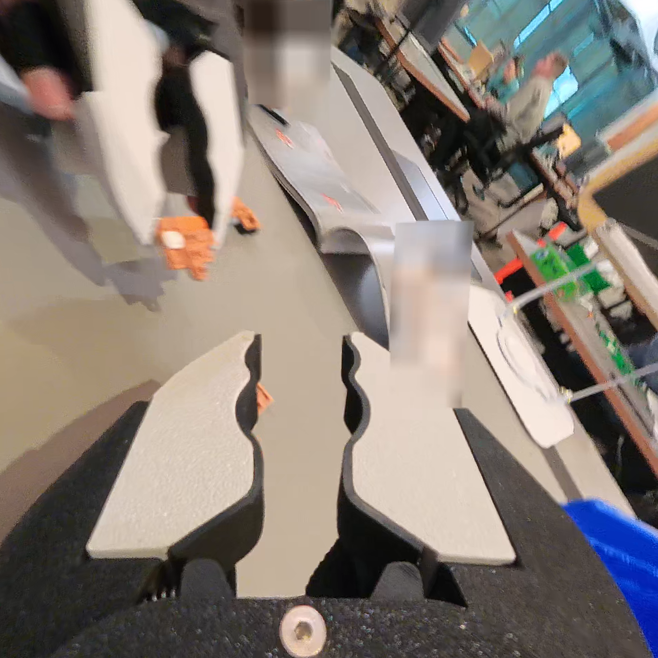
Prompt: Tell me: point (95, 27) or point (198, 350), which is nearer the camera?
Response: point (95, 27)

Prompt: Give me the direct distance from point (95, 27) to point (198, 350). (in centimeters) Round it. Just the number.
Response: 14

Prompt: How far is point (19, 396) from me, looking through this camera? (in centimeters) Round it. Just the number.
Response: 15

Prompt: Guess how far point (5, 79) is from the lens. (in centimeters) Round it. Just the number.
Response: 22

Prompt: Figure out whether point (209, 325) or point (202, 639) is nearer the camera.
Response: point (202, 639)

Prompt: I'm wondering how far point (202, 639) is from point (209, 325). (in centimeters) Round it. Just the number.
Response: 20

